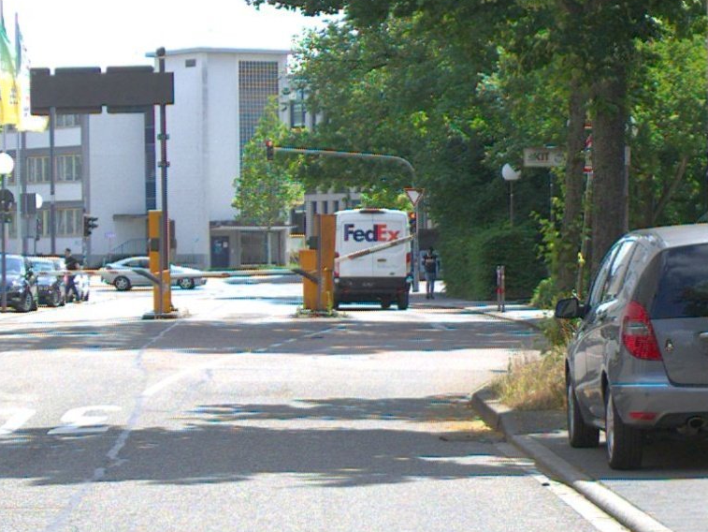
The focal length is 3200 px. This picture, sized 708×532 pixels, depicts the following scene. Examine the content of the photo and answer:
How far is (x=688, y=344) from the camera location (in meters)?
20.6

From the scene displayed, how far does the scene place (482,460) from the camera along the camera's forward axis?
23113 millimetres

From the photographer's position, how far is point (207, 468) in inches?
864

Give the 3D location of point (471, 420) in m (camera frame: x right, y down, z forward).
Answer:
(1.04, 1.34, 28.18)

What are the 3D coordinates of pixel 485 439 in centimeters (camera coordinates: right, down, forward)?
(106, 139, 2575)

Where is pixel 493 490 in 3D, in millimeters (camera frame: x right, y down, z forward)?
(878, 1402, 20231)

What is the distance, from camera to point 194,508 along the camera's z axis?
60.8 feet

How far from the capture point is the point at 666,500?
18.4m

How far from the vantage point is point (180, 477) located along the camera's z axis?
69.0ft

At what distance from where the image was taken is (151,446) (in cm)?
2420

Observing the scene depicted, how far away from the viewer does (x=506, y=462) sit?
22788 mm

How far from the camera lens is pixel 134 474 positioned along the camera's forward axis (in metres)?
21.4
